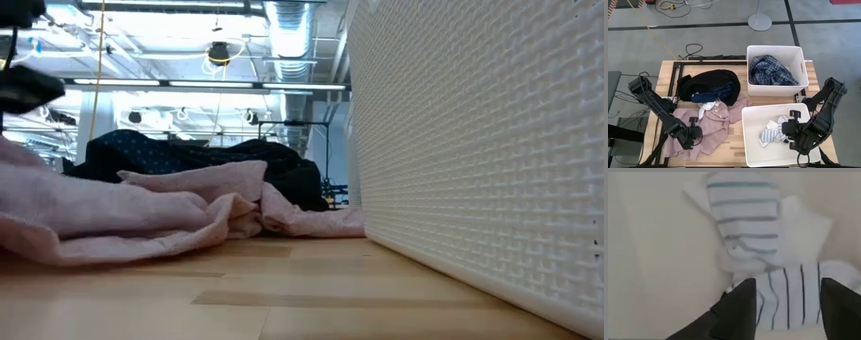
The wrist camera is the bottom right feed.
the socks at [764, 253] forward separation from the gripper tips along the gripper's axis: 18.3cm.
